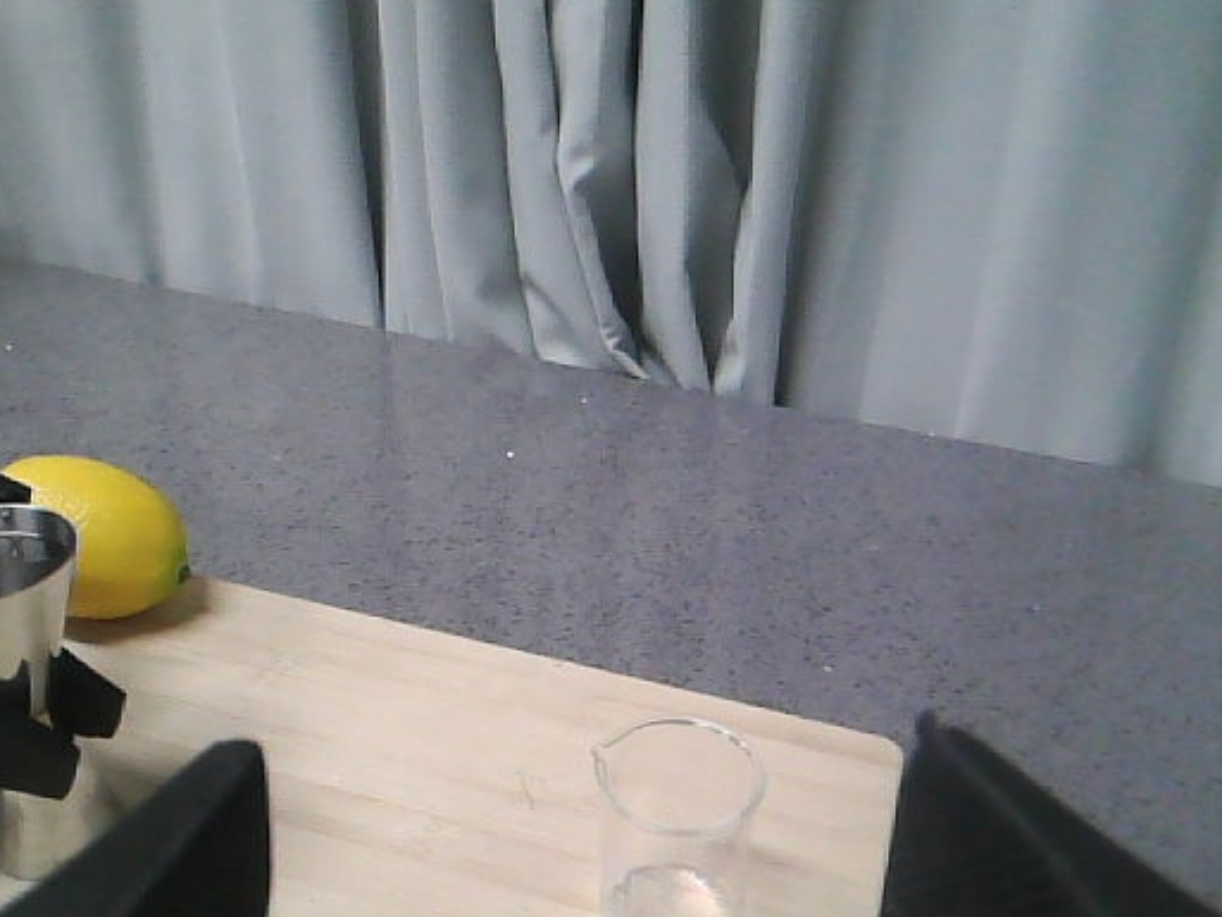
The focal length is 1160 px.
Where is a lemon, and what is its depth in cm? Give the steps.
Pixel: (129, 525)
Edges: (73, 457), (145, 607)
Size in the image = √((145 − 73)² + (607 − 457)²) = 166 px
Real size ≈ 6.6 cm
Distance = focal length × real size ÷ size in the image = 1160 × 6.6 ÷ 166 = 46.1 cm
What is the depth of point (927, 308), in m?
0.697
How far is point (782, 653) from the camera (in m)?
0.513
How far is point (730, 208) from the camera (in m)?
0.701
